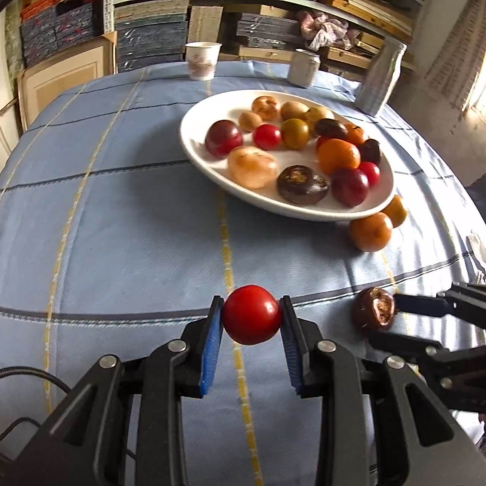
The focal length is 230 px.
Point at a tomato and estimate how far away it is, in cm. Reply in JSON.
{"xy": [250, 316], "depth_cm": 10.4}
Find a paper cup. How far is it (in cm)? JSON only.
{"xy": [200, 54], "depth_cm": 32.6}
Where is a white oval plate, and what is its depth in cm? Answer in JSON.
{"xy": [227, 105], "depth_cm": 27.3}
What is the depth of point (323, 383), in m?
0.06
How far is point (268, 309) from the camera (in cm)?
10.7
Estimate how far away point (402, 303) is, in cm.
16.2
